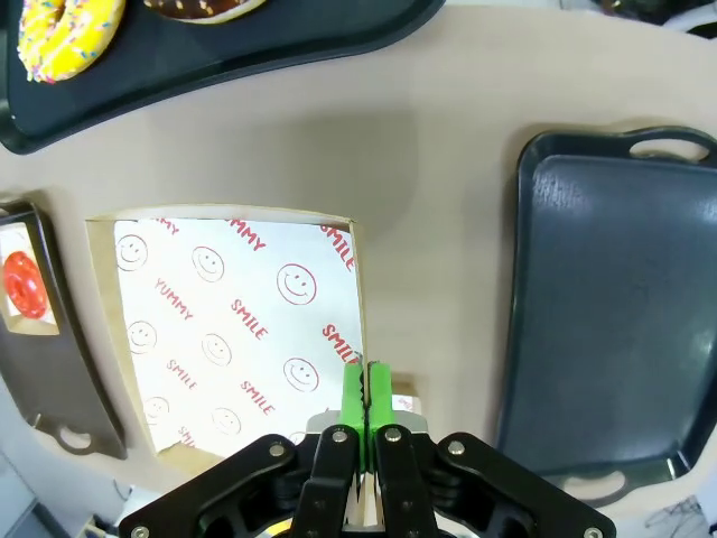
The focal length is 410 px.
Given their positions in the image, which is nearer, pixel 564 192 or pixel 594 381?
pixel 564 192

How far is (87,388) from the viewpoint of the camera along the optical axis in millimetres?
462

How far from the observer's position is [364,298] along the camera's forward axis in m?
0.348

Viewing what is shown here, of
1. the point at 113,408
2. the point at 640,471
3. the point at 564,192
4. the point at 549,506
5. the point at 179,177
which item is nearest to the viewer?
the point at 549,506

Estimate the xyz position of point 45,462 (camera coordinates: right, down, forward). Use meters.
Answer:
(-2.311, 1.336, 2.073)

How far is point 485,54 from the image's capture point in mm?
261

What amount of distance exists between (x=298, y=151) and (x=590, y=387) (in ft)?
1.141

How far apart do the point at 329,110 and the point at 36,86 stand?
0.353m

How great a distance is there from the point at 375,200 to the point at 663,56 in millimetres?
277

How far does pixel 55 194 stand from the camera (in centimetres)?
36.1

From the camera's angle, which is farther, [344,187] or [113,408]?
[113,408]

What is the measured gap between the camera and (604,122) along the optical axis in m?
0.264

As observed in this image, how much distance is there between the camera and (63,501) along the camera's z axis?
89.16 inches

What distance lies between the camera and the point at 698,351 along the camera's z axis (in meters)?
0.319

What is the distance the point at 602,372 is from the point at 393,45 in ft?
1.134

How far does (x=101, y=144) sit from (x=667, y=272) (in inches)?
21.74

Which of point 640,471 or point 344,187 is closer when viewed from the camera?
point 344,187

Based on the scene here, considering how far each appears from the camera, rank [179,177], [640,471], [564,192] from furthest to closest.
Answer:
[640,471] → [179,177] → [564,192]

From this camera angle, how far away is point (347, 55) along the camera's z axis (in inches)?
10.74

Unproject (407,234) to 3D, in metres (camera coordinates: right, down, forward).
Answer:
(0.035, -0.035, 0.323)

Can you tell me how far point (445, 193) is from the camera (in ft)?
1.005

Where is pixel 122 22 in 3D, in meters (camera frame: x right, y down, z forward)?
(-0.226, -0.238, 0.279)

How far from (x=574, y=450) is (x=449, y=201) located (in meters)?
0.309
